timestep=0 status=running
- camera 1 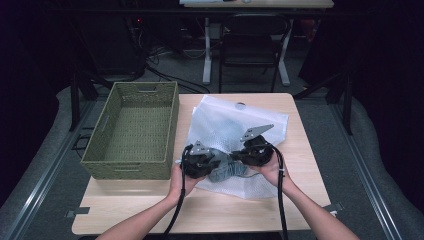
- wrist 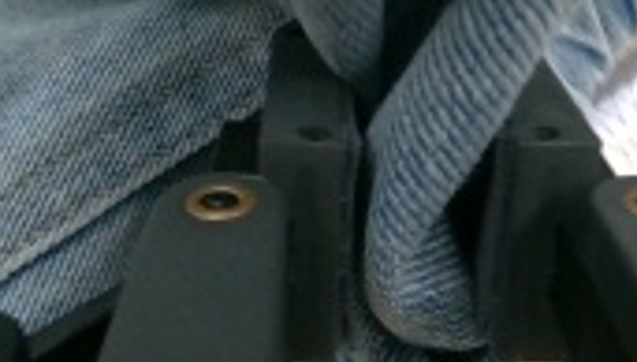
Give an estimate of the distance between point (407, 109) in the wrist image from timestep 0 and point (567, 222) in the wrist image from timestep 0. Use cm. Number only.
1.9
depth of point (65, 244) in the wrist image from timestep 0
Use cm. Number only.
13.0
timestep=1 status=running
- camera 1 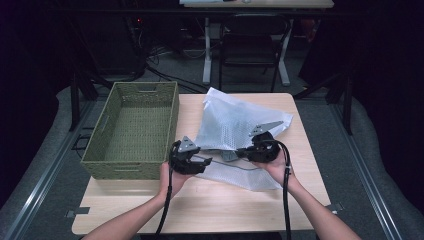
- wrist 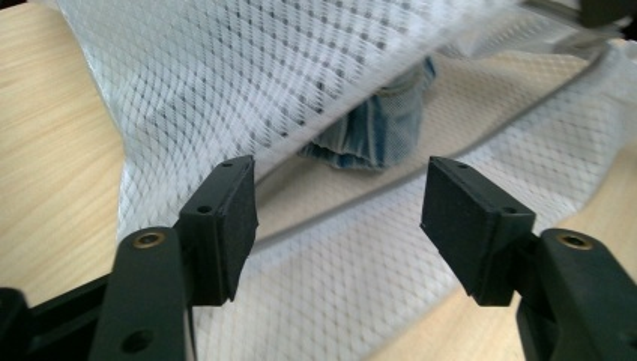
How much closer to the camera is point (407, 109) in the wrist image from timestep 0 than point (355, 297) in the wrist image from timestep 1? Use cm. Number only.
8.0
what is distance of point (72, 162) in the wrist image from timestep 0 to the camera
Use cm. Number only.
13.0
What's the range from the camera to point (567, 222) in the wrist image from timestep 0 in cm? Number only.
8.1
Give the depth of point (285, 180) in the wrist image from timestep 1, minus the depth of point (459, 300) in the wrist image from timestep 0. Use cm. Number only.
11.5
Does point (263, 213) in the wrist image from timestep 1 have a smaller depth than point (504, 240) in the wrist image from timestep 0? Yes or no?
no
